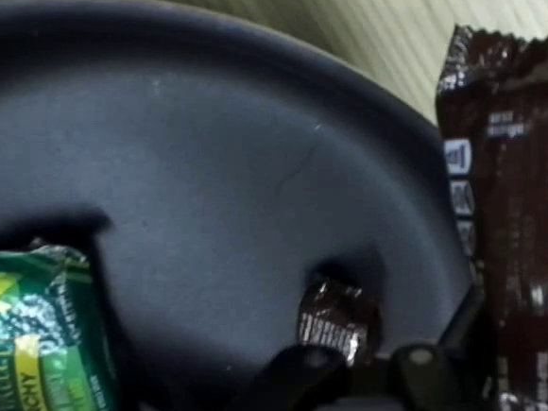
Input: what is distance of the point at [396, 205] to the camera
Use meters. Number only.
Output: 0.255
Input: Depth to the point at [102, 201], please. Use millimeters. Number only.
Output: 261
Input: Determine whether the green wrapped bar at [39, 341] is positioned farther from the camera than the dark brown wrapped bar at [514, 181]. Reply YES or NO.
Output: YES
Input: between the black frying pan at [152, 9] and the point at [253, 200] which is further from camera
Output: point at [253, 200]
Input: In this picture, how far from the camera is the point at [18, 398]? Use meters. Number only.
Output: 0.265
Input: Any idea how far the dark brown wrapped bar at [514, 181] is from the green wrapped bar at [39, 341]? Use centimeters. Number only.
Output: 19.2
